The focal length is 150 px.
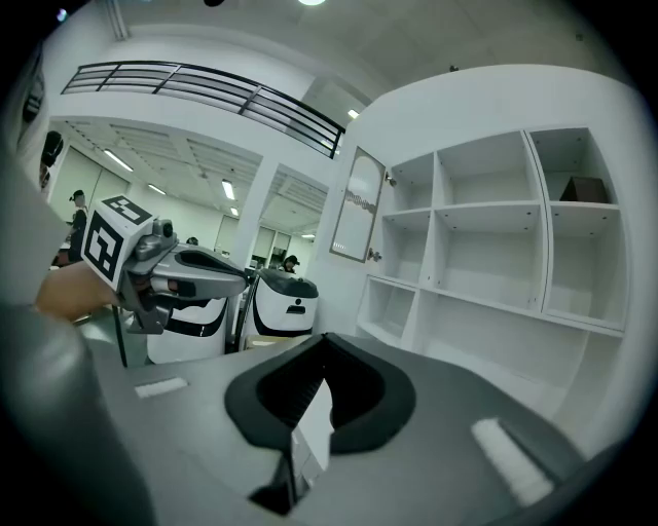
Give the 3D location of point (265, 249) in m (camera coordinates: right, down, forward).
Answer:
(-1.785, -0.343, 4.465)

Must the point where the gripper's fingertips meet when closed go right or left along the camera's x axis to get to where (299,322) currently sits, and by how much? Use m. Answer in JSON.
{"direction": "left", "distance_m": 0.208}

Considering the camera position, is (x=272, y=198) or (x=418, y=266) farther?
(x=272, y=198)

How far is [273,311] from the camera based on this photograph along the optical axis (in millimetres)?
1131

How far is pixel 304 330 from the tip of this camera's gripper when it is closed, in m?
1.295

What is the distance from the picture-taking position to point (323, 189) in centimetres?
219.3

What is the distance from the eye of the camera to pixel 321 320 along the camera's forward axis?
1464 mm

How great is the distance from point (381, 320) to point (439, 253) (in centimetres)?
49.8

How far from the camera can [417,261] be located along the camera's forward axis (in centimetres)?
78.2

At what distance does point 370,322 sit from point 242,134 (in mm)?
2353

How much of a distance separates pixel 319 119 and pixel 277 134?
3.037ft

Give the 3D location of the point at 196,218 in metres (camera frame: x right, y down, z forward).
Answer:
(-3.881, -1.279, 3.820)

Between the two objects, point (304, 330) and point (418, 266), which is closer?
point (418, 266)

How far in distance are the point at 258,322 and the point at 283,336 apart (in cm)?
22.6

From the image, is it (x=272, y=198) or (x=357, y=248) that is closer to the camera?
(x=357, y=248)

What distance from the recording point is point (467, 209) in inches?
16.89

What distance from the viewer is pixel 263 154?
1.616 metres

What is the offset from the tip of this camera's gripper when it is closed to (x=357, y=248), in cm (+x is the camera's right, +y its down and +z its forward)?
(15.7, -11.2, 61.3)

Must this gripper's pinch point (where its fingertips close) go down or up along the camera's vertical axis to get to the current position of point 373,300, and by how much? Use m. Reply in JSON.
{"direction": "down", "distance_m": 0.162}

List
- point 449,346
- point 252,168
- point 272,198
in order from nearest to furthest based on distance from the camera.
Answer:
point 449,346
point 252,168
point 272,198

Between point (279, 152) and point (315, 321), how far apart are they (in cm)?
206.4

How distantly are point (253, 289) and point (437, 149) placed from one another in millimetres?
1571

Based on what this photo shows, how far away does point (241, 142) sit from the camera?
57.60 inches

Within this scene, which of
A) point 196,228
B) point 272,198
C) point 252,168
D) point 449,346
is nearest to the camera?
point 449,346

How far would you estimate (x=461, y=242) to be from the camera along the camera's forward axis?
1.951 ft

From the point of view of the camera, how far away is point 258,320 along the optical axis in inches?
44.27

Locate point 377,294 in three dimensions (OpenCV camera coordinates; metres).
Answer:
(0.284, 0.184, 0.807)
